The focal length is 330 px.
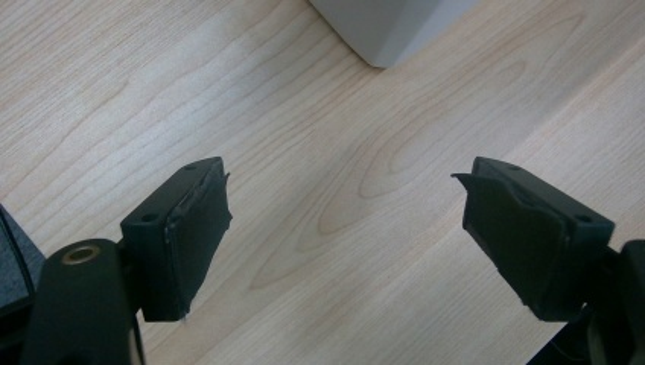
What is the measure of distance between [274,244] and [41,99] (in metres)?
0.14

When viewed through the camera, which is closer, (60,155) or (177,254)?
(177,254)

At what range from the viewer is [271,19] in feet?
0.61

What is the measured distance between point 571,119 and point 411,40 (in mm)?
121

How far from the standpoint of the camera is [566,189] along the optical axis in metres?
0.19

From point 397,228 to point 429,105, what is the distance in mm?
73

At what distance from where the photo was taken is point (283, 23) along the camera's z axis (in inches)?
7.34

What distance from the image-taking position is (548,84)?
0.20 m

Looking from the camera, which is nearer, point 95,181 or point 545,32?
point 95,181

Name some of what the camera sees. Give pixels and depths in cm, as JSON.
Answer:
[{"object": "box", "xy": [388, 29], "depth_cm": 14.5}]

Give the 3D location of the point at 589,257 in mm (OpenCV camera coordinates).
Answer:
(56, 16, 69)

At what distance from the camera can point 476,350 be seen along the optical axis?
18.6 centimetres

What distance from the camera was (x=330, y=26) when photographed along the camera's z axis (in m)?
0.19

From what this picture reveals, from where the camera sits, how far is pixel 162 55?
18.0 centimetres

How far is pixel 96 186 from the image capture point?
17.3 centimetres

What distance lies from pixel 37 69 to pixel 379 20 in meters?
0.18

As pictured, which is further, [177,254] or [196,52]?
[196,52]

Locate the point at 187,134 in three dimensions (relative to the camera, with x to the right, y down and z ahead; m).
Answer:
(-0.073, -0.026, 0.179)
